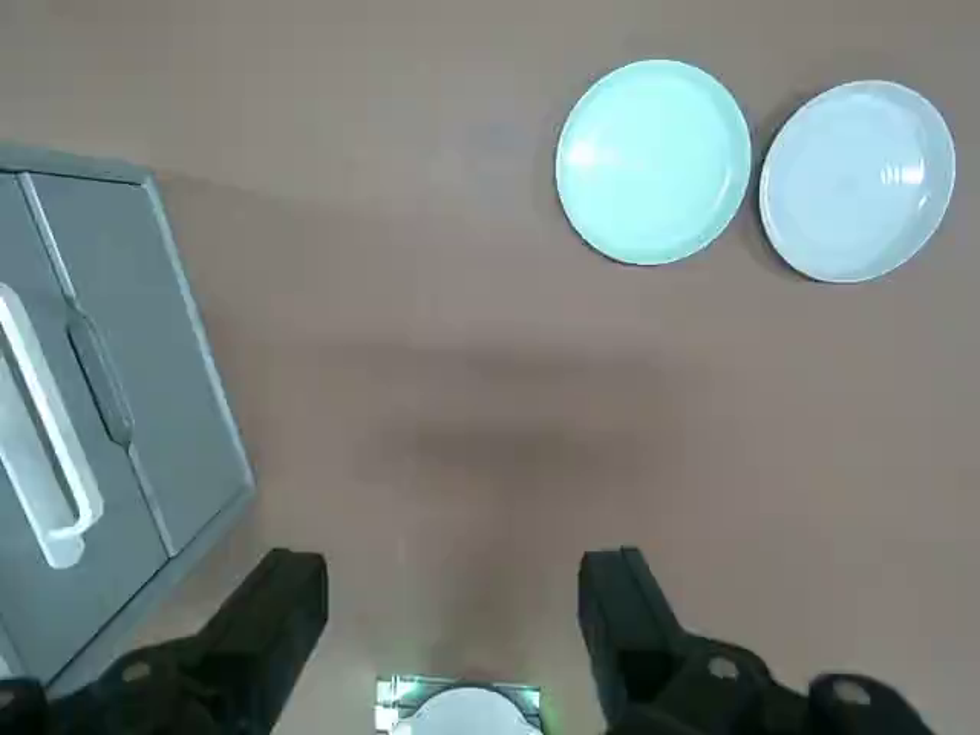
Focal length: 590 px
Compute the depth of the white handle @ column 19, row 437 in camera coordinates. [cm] 36 centimetres.
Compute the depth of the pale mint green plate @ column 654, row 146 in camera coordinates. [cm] 57 centimetres.
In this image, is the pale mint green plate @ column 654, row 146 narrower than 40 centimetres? Yep.
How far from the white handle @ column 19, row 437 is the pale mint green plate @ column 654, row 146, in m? 0.55 metres.
